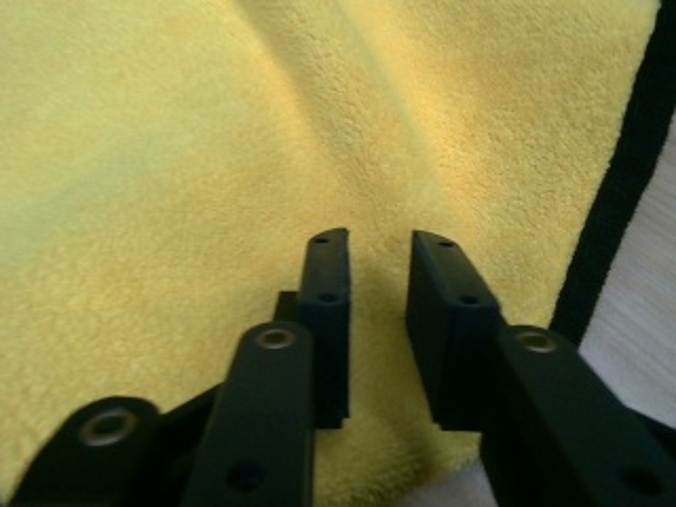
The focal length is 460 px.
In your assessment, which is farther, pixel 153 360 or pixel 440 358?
pixel 153 360

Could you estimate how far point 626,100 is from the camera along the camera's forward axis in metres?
0.150

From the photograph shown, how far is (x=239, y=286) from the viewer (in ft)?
0.343

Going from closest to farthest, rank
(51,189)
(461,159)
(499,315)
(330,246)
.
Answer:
1. (499,315)
2. (330,246)
3. (51,189)
4. (461,159)

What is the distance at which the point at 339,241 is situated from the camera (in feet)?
0.324

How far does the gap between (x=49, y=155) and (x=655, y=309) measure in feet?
0.559

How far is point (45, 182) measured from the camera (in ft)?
0.395

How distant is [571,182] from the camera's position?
136 millimetres

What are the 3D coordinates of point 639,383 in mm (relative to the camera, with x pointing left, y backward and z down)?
(-75, -113, 32)

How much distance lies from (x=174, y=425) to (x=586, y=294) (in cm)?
10.8

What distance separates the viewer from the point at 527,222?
0.130 m

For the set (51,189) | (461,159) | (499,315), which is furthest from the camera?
(461,159)

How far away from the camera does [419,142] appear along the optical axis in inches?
5.56

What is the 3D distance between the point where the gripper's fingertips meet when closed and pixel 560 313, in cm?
5.0

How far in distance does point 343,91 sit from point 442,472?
0.360ft

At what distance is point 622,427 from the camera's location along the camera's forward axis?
0.174 feet

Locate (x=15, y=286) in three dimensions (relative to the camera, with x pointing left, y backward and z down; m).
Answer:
(0.073, -0.103, 0.007)

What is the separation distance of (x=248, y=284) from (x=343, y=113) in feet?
0.214

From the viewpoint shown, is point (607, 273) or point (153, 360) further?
point (607, 273)

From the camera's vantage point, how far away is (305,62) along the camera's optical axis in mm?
148

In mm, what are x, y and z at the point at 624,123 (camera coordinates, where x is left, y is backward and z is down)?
(-92, -146, -42)

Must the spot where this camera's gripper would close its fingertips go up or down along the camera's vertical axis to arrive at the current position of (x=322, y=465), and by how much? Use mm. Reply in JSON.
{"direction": "down", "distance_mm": 32}

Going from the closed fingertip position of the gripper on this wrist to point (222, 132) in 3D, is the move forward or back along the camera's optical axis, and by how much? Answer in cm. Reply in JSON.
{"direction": "forward", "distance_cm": 1.9}

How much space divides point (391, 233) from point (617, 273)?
0.065 metres

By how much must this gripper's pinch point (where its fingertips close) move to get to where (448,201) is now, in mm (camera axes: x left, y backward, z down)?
(-22, -18, -23)

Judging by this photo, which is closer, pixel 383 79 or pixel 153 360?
pixel 153 360

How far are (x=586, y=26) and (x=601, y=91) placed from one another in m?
0.029
